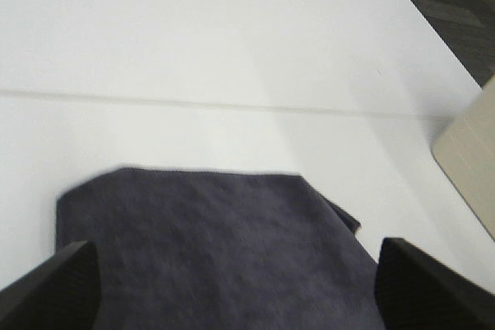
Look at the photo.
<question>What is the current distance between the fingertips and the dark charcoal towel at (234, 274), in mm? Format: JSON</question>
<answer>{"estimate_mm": 257}</answer>
